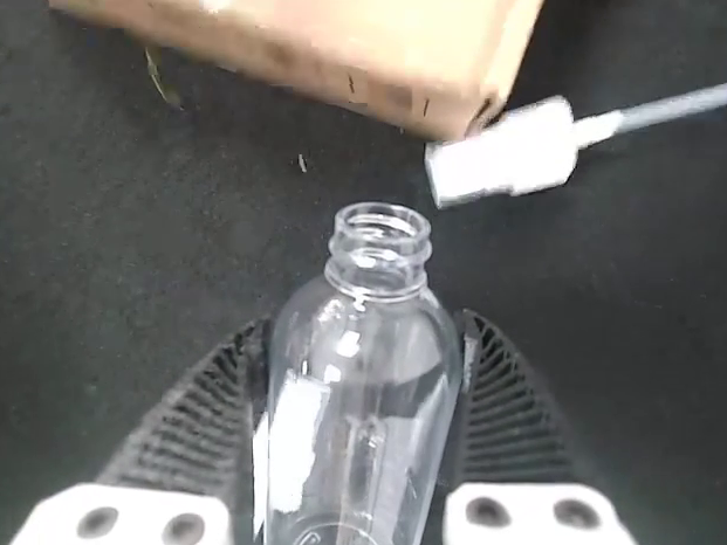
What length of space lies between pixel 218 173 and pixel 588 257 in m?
0.13

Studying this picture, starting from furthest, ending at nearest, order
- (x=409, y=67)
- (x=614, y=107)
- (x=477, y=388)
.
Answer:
(x=614, y=107) → (x=409, y=67) → (x=477, y=388)

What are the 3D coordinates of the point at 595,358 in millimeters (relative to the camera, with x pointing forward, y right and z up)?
(179, 77, -29)

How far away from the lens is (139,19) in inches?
6.22

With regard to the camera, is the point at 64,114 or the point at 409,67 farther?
the point at 64,114

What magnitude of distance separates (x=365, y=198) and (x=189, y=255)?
65 mm

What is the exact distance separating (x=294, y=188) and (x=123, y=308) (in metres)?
0.07

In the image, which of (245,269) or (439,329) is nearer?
(439,329)

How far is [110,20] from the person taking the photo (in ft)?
0.57

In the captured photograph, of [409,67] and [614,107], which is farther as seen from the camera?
[614,107]

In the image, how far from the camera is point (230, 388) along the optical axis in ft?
0.35

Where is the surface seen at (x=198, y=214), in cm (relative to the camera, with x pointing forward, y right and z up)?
(18.5, -5.7, 2.0)

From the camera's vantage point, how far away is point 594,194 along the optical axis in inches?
6.98

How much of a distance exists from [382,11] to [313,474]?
0.11m

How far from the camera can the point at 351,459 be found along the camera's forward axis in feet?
0.36

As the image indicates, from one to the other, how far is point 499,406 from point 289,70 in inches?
4.45

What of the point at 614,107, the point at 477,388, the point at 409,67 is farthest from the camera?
the point at 614,107

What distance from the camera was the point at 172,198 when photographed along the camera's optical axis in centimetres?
18.5

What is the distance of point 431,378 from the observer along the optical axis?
11.2 cm

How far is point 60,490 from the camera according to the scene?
0.19 meters

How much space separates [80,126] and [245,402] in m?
0.14

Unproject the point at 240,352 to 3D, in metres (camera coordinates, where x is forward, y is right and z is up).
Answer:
(0.116, -0.027, -0.017)

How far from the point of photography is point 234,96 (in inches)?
7.16
